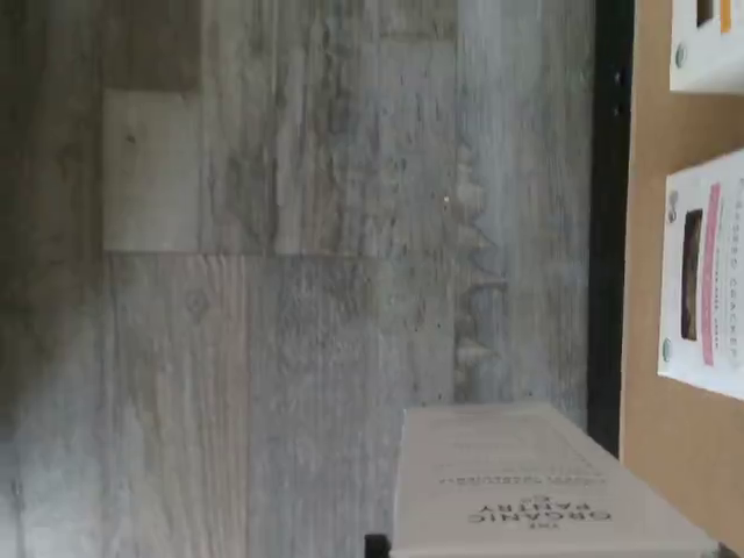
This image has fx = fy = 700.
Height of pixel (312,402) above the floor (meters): 0.000
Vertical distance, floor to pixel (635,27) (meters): 0.066
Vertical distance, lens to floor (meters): 0.485
